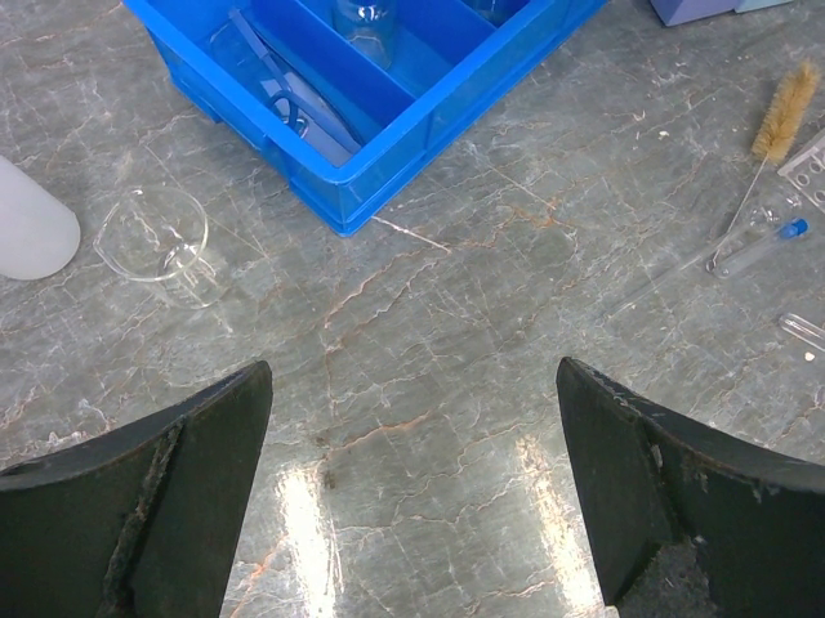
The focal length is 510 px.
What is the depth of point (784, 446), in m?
0.347
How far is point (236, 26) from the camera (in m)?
0.378
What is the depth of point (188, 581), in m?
0.096
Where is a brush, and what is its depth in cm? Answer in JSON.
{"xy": [794, 93], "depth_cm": 40.6}
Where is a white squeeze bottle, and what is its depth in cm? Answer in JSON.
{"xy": [39, 228], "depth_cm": 30.2}
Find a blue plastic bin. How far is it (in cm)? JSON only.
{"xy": [436, 102], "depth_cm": 29.8}
